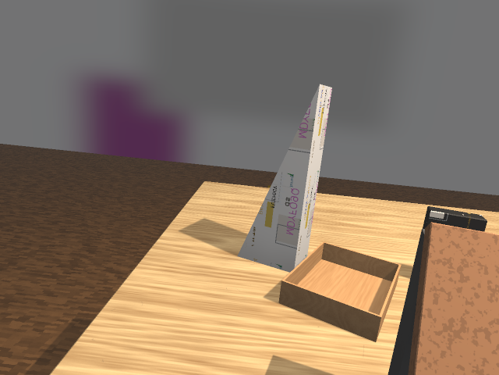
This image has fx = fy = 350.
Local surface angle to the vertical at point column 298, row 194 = 0 deg
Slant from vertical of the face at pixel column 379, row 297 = 90 deg
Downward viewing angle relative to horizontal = 15 deg
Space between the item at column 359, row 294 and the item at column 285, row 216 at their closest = 0.012 metres
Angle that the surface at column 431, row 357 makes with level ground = 58 deg
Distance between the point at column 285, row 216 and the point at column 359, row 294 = 0.108 metres
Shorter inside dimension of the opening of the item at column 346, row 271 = 0.086 metres
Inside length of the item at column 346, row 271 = 0.114 metres
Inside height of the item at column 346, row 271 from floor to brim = 0.022 metres
